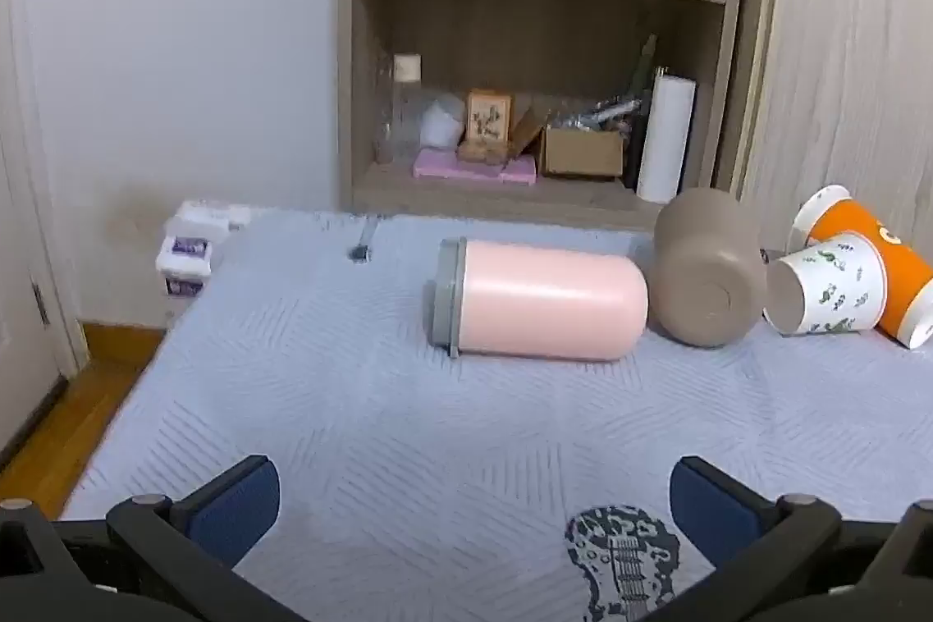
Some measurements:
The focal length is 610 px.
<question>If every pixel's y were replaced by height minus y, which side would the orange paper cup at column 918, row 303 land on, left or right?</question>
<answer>Right</answer>
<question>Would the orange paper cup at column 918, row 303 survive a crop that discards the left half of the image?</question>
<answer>Yes</answer>
